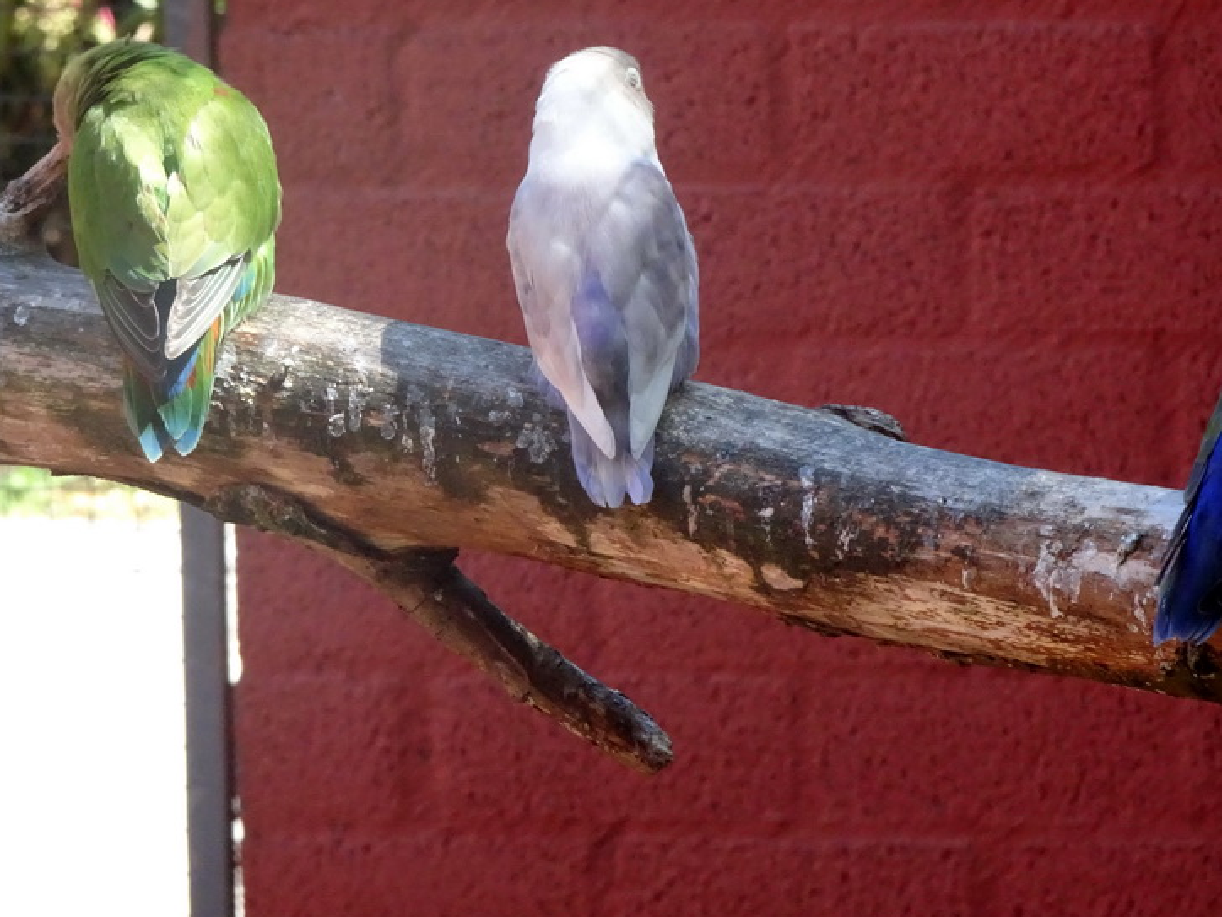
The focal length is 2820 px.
<question>When you look at this picture and think about how far things are from the camera, which would you say is nearer, the green bird at (167,220) or point (789,661)?</question>
<answer>the green bird at (167,220)</answer>
<question>What's the depth to the white bird at (605,269)?</question>
<answer>approximately 34.4 inches</answer>
<question>Estimate the camera's range to point (296,380).</question>
<answer>approximately 36.1 inches</answer>
<question>Point (789,661) from the white bird at (605,269), distance?</question>
<answer>approximately 15.9 inches</answer>
<question>camera to point (1055,730) distance pls</question>
<answer>approximately 48.8 inches</answer>
<question>What depth would a depth sensor at the camera report for point (500,504)?</question>
<answer>approximately 35.4 inches</answer>
<question>Please estimate how far point (296,380) lies from the green bird at (167,220).</question>
<answer>approximately 2.8 inches</answer>
